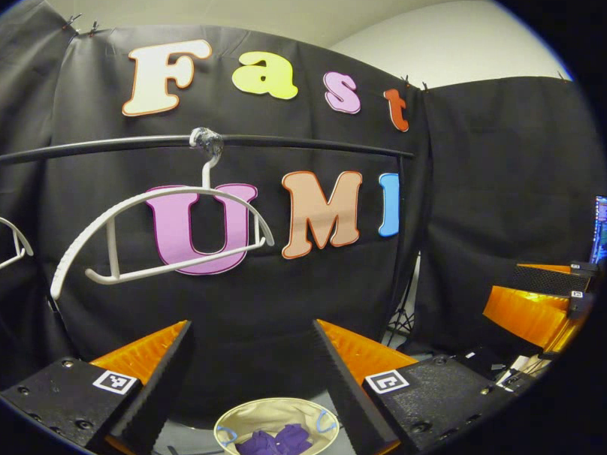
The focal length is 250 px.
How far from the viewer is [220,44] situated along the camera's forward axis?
491 mm

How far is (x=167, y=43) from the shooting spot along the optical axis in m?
0.405

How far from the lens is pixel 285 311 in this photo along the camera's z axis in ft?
2.004

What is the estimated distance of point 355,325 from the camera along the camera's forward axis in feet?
2.365

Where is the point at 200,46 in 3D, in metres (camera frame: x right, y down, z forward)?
(-0.264, -0.610, 0.463)

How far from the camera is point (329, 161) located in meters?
0.625

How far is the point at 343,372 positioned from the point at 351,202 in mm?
602

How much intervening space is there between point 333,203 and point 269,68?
19.39 inches

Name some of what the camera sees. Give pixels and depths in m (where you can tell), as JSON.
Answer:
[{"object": "round cream laundry hamper", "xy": [241, 417]}, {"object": "black rail", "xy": [300, 144], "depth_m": 0.299}, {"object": "purple clothes", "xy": [273, 444]}, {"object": "white hanger", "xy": [148, 235]}]

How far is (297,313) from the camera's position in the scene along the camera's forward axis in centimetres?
62.3

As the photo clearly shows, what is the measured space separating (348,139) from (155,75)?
59.6 centimetres

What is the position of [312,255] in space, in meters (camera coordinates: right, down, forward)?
(0.024, 0.084, 0.631)

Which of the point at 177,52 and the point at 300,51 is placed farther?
the point at 300,51

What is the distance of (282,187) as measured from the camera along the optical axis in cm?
57.3

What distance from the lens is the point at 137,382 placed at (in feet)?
0.189

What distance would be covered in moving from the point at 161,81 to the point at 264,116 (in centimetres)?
30.3
